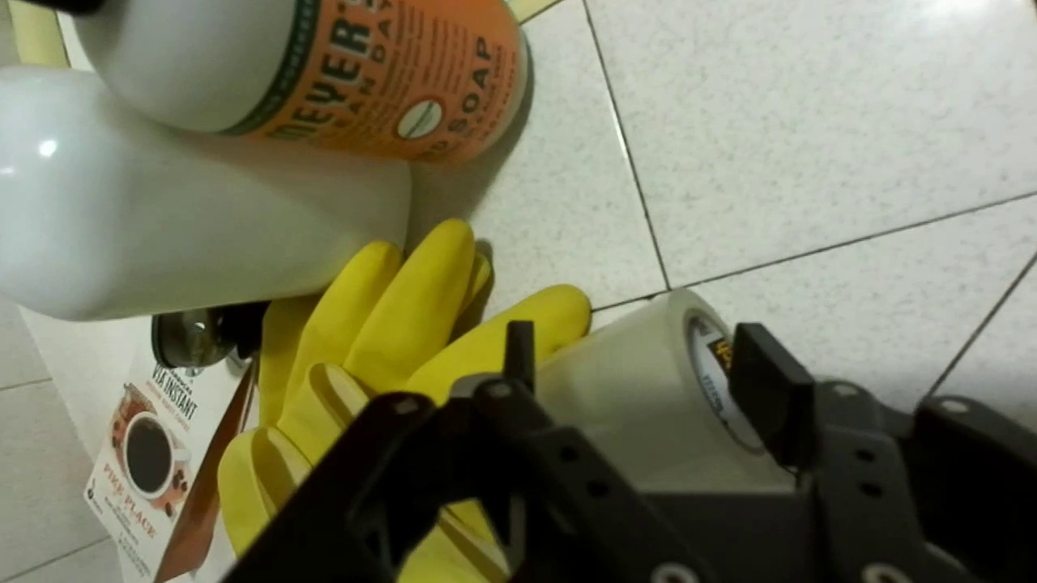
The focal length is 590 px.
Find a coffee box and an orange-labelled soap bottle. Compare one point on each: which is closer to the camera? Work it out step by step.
Coffee box: at (149, 453), depth ~ 34.1 cm
Orange-labelled soap bottle: at (381, 73), depth ~ 15.5 cm
Compare the depths: 15.5 < 34.1
Closer: orange-labelled soap bottle
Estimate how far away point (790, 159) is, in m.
0.18
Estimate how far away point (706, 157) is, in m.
0.19
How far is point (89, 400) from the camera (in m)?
0.38
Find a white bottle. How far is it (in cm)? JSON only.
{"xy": [187, 211], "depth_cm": 16.5}
